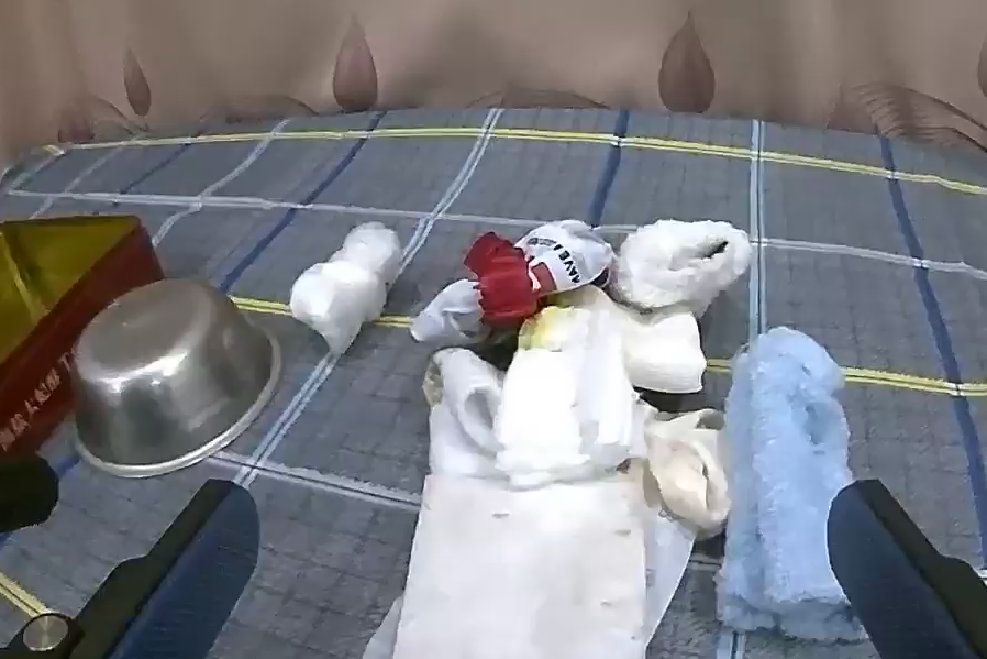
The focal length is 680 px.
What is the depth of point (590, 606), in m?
0.175
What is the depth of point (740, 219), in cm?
41.8
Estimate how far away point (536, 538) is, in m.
0.193
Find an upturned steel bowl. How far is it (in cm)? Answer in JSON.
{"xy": [175, 380], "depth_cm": 27.8}
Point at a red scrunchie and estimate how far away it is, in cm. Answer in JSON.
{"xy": [505, 277], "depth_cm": 25.3}
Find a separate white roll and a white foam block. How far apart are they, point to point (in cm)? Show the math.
Separate white roll: at (345, 286), depth ≈ 33.2 cm
White foam block: at (527, 589), depth ≈ 18.1 cm
Difference in the image plane ≈ 12.9 cm
Depth difference = 33.2 - 18.1 = 15.1 cm
Distance = sqrt(difference in the image plane^2 + depth difference^2) = sqrt(12.9^2 + 15.1^2) = 19.9 cm
